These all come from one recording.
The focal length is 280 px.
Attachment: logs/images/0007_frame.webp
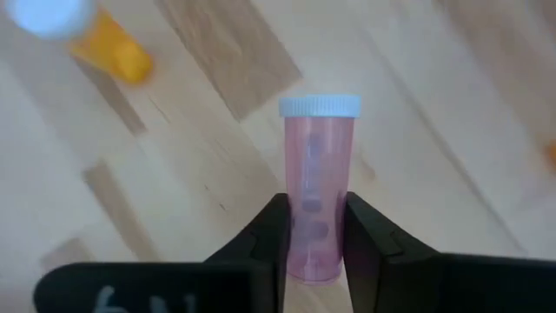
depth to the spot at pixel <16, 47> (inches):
5.9
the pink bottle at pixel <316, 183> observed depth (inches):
3.5
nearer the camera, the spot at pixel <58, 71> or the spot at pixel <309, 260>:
spot at pixel <309, 260>
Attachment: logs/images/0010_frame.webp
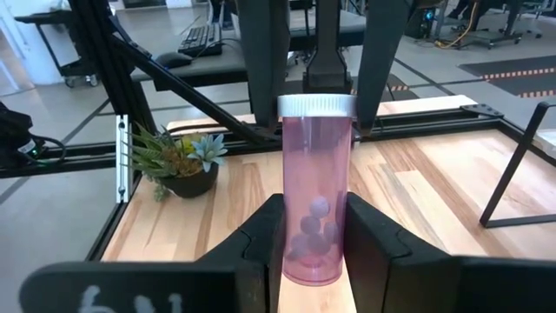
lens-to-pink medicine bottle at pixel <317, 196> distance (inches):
3.6
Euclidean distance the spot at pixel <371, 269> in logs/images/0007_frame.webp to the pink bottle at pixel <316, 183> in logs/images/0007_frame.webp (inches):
1.2
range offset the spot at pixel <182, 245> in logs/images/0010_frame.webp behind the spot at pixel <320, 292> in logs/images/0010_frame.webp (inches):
2.6
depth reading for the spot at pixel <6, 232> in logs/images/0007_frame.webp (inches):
5.7
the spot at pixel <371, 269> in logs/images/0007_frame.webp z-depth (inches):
2.7
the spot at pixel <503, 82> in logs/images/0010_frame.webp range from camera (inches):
111.6
